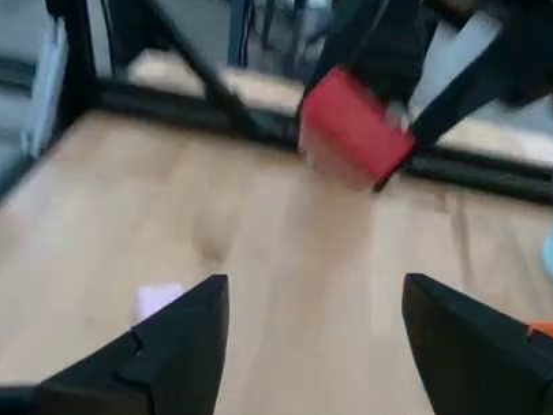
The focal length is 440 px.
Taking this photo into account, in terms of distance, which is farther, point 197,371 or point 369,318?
point 369,318

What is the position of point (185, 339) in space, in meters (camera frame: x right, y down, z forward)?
(-0.015, 0.021, 0.072)

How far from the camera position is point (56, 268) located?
0.391 m

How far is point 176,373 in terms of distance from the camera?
0.221 feet

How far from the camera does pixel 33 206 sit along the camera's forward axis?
0.443m

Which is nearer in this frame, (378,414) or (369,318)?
(378,414)

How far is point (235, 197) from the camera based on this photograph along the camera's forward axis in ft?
1.624

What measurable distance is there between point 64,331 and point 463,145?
1.748ft

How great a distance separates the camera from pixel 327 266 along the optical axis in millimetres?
436

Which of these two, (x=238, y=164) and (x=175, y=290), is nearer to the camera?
(x=175, y=290)

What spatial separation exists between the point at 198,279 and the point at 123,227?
9.9 centimetres

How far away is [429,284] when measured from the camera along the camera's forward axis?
9.7 centimetres

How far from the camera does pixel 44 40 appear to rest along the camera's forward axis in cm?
51.5

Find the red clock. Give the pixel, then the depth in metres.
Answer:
(354, 126), 0.141 metres

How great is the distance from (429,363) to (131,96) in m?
0.581

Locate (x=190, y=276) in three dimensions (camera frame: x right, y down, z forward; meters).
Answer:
(-0.079, 0.063, 0.405)

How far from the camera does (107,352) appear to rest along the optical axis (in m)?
0.066

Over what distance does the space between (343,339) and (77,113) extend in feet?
1.431
